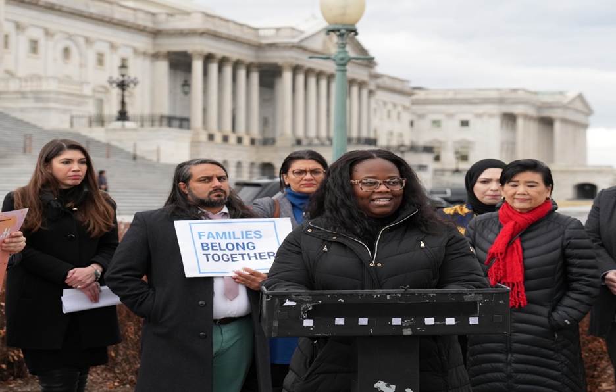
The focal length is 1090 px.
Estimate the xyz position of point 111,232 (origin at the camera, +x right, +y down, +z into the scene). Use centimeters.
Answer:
(-131, 24, 725)

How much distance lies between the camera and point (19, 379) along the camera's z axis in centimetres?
959

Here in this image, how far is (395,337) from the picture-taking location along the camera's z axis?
4.52 metres

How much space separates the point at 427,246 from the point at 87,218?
3053 millimetres

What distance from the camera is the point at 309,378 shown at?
474 cm

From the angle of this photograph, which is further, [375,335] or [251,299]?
[251,299]

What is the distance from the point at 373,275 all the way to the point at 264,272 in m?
1.68

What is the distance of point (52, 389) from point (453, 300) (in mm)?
3452

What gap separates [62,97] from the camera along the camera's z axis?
5312 cm

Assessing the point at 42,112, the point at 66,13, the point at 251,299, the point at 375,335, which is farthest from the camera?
the point at 66,13

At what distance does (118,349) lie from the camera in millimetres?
9641

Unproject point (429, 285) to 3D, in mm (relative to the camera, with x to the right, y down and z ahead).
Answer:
(529, 392, 4738)

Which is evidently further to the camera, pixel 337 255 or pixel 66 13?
pixel 66 13

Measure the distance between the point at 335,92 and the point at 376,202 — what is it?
12381 millimetres

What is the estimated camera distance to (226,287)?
6180mm

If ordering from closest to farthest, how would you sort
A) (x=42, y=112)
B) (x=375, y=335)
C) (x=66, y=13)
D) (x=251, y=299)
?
(x=375, y=335)
(x=251, y=299)
(x=42, y=112)
(x=66, y=13)

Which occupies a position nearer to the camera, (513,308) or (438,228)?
(438,228)

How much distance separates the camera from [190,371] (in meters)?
6.08

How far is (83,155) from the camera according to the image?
7102mm

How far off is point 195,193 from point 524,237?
199 centimetres

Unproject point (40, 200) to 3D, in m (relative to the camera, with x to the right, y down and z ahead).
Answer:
(-1.72, 0.03, 7.00)

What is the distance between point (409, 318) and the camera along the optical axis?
4387 mm

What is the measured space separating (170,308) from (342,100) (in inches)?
433
